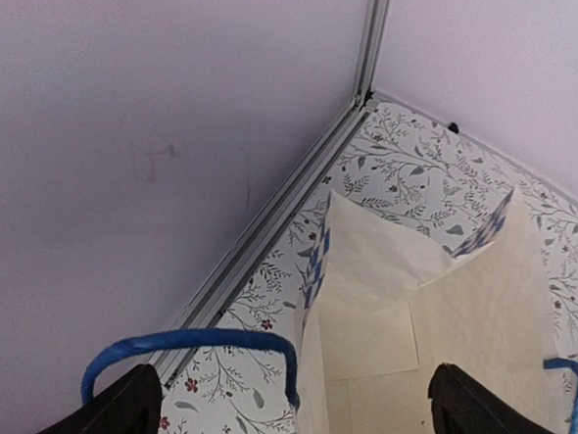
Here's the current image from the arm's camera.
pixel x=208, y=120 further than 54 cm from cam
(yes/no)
No
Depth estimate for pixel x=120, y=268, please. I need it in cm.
29 cm
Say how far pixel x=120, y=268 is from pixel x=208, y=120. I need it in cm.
17 cm
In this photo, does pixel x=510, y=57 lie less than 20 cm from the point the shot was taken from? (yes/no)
No
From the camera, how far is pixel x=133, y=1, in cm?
17 cm
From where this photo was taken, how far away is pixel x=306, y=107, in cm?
48 cm
